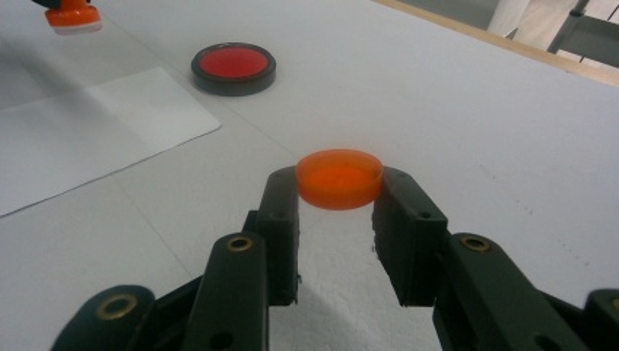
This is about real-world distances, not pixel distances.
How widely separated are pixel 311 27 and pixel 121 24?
19.9 cm

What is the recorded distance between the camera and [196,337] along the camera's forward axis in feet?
0.15

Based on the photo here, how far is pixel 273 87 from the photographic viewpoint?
262mm

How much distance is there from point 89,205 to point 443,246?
0.576 ft

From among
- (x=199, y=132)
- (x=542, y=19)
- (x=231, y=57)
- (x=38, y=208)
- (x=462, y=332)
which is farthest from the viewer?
(x=542, y=19)

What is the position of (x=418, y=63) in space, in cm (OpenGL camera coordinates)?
(10.7, 10.9, -30.9)

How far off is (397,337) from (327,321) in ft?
0.10

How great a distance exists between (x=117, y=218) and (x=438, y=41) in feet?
1.15

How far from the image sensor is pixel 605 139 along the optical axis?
0.791ft

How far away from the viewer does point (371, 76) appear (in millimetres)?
285

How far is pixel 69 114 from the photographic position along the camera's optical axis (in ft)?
0.72

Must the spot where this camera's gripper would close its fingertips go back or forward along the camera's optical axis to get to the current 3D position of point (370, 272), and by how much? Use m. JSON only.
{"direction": "forward", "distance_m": 0.039}

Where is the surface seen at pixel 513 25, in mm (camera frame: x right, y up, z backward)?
(1110, 812, -1711)

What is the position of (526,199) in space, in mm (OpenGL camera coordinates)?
(132, -15, -192)

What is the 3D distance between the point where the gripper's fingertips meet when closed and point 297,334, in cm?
6.3

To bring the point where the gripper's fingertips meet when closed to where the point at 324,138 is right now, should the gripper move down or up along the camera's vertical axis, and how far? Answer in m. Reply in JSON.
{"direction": "up", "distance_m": 0.032}

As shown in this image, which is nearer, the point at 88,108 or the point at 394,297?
the point at 394,297

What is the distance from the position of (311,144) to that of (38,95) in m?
0.20

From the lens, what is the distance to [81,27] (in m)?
0.18

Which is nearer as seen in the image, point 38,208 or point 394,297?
point 394,297

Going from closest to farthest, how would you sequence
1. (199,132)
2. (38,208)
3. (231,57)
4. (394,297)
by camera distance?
(394,297) → (38,208) → (199,132) → (231,57)

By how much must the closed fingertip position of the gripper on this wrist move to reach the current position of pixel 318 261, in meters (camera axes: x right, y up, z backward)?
(-0.004, -0.035, -0.042)

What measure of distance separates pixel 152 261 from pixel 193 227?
0.02 m

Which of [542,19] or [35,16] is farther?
[542,19]

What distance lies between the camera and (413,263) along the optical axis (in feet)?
0.24

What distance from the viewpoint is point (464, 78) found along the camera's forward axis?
0.966 ft

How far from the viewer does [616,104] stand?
0.28 m
